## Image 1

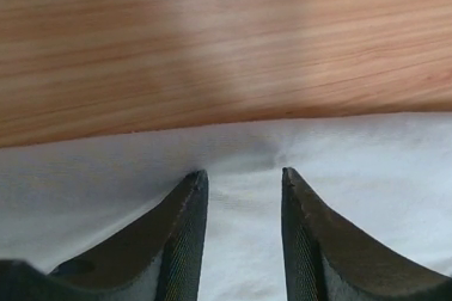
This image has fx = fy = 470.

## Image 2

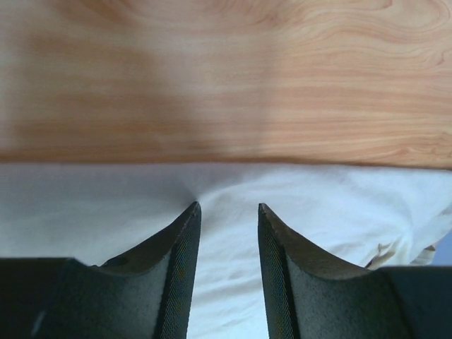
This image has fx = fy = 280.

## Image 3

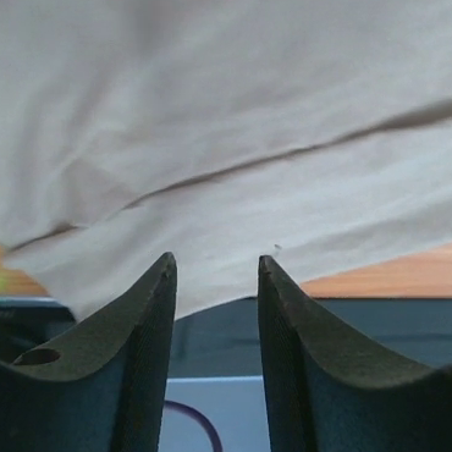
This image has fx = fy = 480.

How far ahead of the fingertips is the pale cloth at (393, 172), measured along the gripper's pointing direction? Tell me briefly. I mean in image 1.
Roughly 2.9 centimetres.
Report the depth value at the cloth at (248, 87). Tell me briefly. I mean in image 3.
Around 19.4 centimetres.
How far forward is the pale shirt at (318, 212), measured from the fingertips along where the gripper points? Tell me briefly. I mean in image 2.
Around 4.7 centimetres to go.
